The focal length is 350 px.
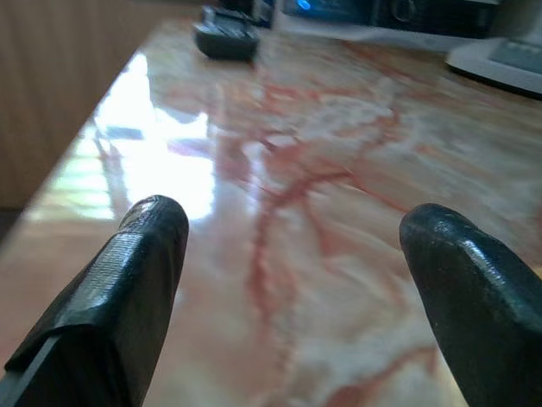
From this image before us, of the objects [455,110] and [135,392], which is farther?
[455,110]

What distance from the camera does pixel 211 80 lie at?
0.424m

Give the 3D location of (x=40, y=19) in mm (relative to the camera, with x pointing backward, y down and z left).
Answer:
(-830, -438, 547)

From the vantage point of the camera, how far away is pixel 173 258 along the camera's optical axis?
8.9cm

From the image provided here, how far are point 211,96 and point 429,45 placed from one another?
0.701 meters

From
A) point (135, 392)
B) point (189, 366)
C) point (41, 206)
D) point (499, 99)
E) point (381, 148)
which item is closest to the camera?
point (135, 392)

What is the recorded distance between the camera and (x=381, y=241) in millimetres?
231

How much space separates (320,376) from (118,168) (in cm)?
19.3

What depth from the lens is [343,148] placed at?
33.0 cm

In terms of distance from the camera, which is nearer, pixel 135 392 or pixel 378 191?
pixel 135 392

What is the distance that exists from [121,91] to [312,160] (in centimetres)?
21.6

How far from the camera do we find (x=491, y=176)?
32.8 cm

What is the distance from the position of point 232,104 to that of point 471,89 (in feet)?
1.383

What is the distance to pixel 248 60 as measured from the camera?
1.683ft

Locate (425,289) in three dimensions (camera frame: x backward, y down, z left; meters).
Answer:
(-0.090, 0.022, -0.040)

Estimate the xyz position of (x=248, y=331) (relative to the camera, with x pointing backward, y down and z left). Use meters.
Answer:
(-0.165, 0.060, 0.010)

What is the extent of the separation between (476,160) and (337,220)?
0.204 m

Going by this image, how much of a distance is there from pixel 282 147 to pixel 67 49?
0.826 m

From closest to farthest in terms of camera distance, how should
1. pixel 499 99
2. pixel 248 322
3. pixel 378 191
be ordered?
pixel 248 322, pixel 378 191, pixel 499 99

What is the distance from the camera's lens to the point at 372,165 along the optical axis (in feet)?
1.022

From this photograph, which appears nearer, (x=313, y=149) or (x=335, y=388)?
(x=335, y=388)

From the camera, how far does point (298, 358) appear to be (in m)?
0.157

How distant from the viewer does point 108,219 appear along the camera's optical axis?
20.9cm
